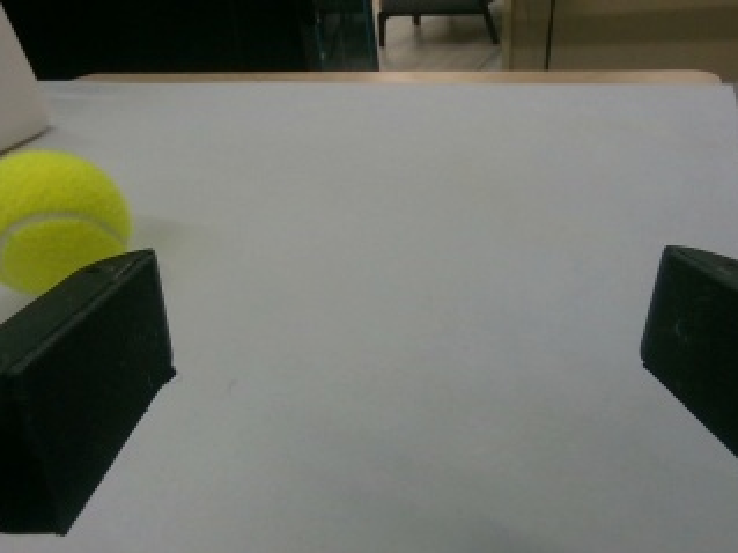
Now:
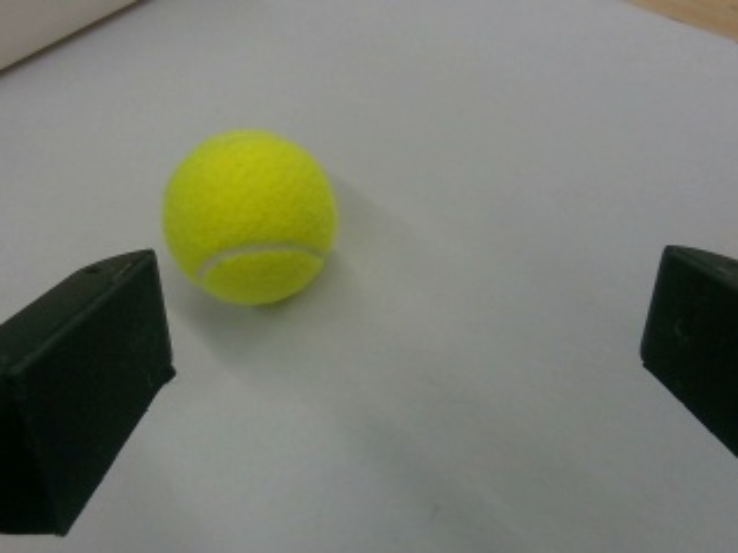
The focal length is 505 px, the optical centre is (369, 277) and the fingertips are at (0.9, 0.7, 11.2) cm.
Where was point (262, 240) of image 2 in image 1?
[45, 209]
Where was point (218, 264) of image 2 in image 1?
[9, 239]
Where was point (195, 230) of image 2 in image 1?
out of view
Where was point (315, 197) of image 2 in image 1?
[95, 181]
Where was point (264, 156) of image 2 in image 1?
[44, 155]
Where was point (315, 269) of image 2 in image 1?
[112, 245]
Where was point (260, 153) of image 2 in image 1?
[40, 154]
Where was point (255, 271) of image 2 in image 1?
[45, 239]
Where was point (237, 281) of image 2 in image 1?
[30, 252]
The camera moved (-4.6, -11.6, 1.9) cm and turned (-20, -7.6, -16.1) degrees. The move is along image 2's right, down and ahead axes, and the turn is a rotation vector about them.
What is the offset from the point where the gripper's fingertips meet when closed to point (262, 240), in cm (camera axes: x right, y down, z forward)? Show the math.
Same point in image 1: (45, 209)
Lens distortion: small
With the camera's turn undone = (45, 209) rotated by (20, 7.6, 16.1) degrees = (152, -62)
Shift in y = -62 − 240 = -302 px
Pixels from centre = -62 − 277 = -339 px
Depth = (focal length × move down − pixels from centre × move ahead) ÷ shift = (505 × (-11.6) − (-339) × 1.9) ÷ (-302) = (-5858 − (-644.1)) ÷ (-302) = -5213.9 ÷ (-302) = 17.3 cm
Right of the camera = (x − centre x) × depth ÷ focal length = (262 − 369) × 17.3 ÷ 505 = -3.7 cm
Down from the camera = (y − centre y) × depth ÷ focal length = (240 − 277) × 17.3 ÷ 505 = -1.3 cm
From the fingertips = (right, down, depth) − fingertips = (-3.7, -1.3, 17.3) − (0.9, 0.7, 11.2) = (-4.6, -2.0, 6.1) cm
Between the fingers? no
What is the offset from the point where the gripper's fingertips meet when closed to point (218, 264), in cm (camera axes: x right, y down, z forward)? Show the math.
Same point in image 1: (9, 239)
Lens distortion: small
With the camera's turn undone = (9, 239) rotated by (20, 7.6, 16.1) degrees = (115, -36)
Shift in y = -36 − 264 = -300 px
Pixels from centre = -36 − 277 = -313 px
Depth = (focal length × move down − pixels from centre × move ahead) ÷ shift = (505 × (-11.6) − (-313) × 1.9) ÷ (-300) = (-5858 − (-594.7)) ÷ (-300) = -5263.3 ÷ (-300) = 17.5 cm
Right of the camera = (x − centre x) × depth ÷ focal length = (218 − 369) × 17.5 ÷ 505 = -5.2 cm
Down from the camera = (y − centre y) × depth ÷ focal length = (264 − 277) × 17.5 ÷ 505 = -0.5 cm
From the fingertips = (right, down, depth) − fingertips = (-5.2, -0.5, 17.5) − (0.9, 0.7, 11.2) = (-6.1, -1.2, 6.3) cm
Between the fingers? no
